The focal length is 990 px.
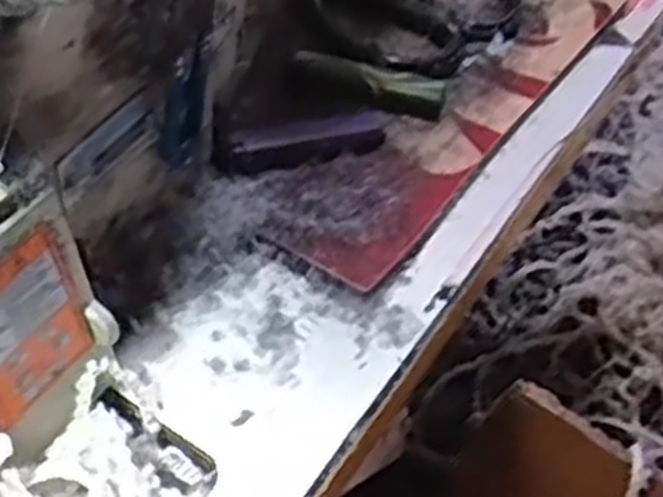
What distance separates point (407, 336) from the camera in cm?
42.4

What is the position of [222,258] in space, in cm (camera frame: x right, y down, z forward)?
(-4.8, 0.4, 43.6)

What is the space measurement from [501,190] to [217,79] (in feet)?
0.495

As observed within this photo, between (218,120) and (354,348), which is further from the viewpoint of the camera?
(218,120)

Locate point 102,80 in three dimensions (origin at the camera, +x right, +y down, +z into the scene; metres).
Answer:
(-0.082, -0.060, 0.349)

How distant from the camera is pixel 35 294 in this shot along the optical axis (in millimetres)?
331

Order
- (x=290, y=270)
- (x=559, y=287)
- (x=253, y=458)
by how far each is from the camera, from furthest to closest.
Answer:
(x=559, y=287) > (x=290, y=270) > (x=253, y=458)

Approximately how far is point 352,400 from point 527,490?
19.0 centimetres

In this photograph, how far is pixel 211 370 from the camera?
40.5 cm

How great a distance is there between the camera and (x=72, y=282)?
0.345 m

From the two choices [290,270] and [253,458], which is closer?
[253,458]

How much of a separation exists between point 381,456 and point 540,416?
16.4cm

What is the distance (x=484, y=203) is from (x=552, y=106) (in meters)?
0.081

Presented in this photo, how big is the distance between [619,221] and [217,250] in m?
0.432

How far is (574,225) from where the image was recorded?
2.644 feet

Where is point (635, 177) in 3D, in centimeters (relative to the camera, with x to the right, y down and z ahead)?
(22.6, -5.4, 78.4)

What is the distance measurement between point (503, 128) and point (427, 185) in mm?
54

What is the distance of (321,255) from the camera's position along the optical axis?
0.438m

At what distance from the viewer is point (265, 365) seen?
40.9 cm

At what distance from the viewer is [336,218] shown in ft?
1.493

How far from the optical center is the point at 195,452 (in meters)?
0.384

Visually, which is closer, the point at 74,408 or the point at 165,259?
the point at 74,408

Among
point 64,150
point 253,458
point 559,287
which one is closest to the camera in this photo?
point 64,150
